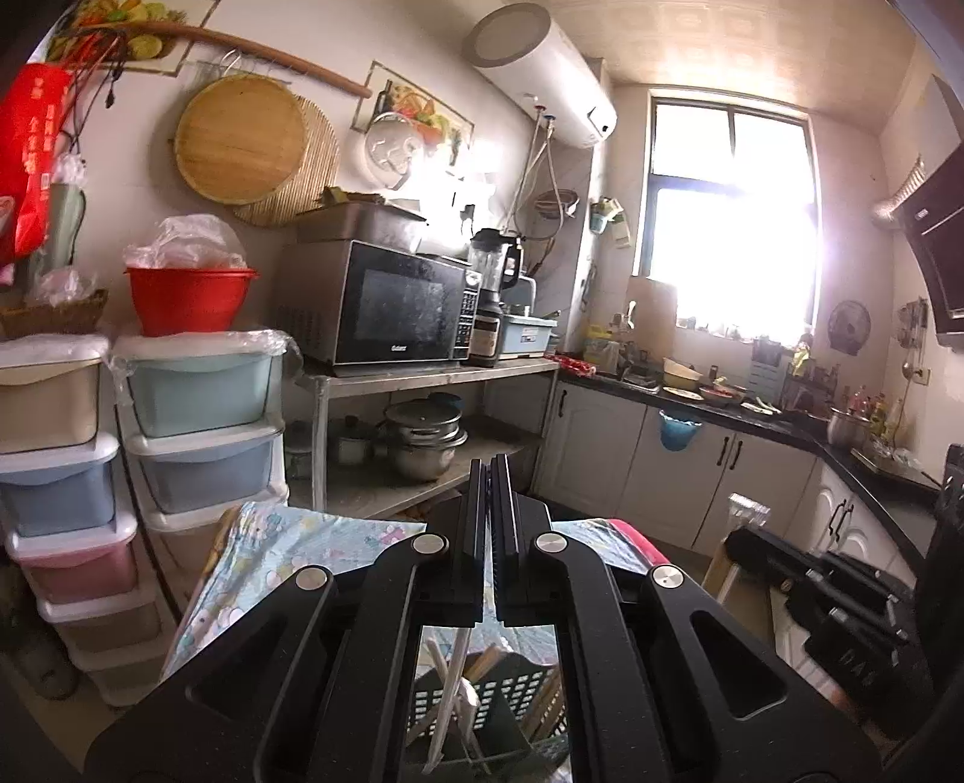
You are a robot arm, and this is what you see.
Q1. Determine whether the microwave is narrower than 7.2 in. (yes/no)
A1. No

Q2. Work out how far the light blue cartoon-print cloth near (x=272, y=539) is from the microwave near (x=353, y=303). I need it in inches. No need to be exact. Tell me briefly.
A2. ~19 in

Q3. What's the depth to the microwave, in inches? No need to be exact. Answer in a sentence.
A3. It's 28 in away.

